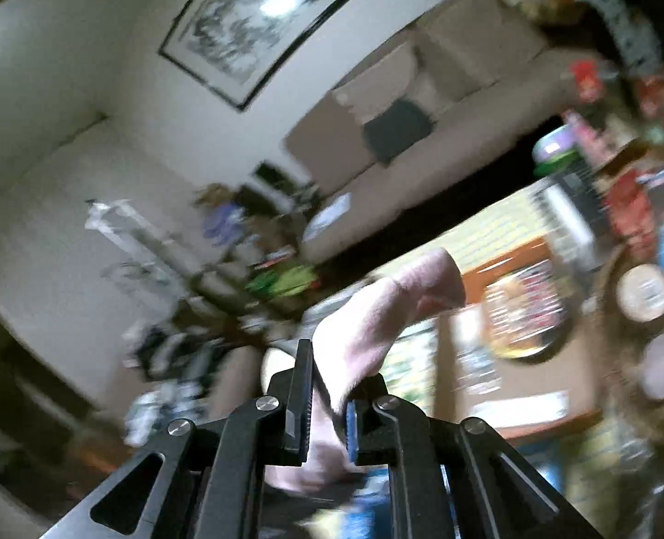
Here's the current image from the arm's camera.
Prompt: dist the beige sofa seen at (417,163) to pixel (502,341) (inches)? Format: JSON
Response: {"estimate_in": 38.8}

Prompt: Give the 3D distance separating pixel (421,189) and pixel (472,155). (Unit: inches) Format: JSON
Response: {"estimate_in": 10.5}

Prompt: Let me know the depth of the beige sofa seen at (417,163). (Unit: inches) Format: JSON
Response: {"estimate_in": 45.7}

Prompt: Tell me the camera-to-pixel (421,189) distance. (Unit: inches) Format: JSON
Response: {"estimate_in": 44.3}

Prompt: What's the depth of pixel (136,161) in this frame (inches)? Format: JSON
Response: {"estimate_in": 77.5}

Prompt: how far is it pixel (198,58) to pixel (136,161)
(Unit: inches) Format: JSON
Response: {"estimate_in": 42.7}

